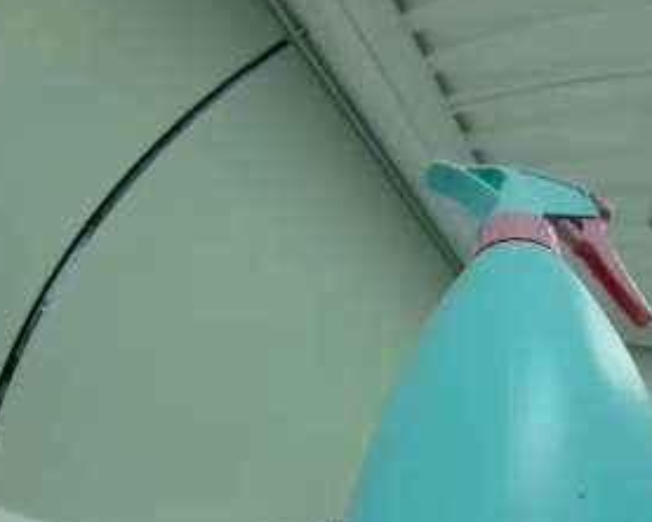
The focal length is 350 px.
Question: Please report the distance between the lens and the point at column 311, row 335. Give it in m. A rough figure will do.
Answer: 1.89 m

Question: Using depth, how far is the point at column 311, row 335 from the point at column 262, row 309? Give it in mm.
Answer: 295 mm

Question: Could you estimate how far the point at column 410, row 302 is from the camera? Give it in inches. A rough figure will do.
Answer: 90 in

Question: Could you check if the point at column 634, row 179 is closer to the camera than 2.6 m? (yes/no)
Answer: Yes

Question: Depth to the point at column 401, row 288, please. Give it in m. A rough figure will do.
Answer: 2.26 m

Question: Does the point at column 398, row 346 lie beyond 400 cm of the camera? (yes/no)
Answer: No

